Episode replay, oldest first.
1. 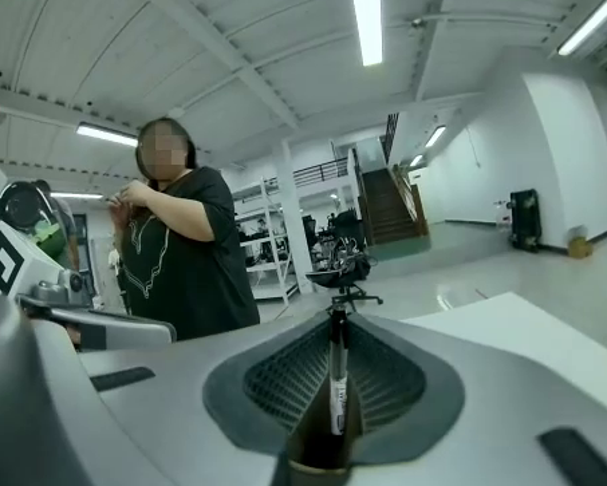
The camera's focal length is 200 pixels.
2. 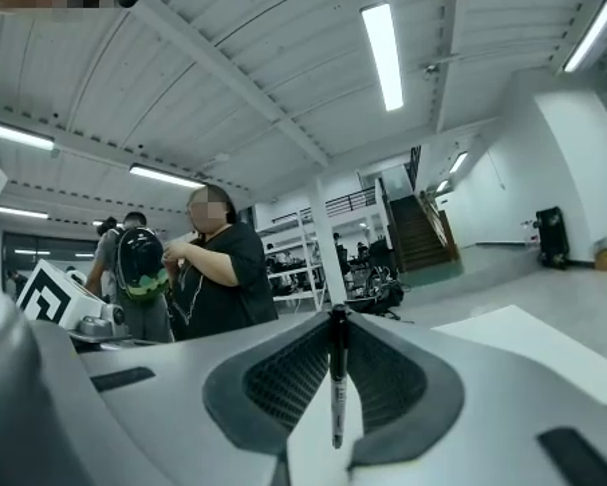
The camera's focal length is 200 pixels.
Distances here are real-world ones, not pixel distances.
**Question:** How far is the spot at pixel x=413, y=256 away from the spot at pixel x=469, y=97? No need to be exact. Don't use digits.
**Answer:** Three hundred nineteen centimetres

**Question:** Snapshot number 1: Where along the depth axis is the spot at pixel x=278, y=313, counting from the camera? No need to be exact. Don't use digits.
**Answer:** Two hundred sixty centimetres

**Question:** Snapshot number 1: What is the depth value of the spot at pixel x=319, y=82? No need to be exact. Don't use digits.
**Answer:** Two hundred ten centimetres

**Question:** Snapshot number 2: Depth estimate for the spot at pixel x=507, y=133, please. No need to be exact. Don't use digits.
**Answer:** One hundred ninety centimetres

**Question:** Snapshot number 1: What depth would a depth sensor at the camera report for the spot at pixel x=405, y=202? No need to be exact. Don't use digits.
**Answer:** Three hundred seventy-nine centimetres

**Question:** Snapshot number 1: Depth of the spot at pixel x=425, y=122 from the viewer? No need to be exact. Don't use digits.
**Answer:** Three hundred twenty-one centimetres

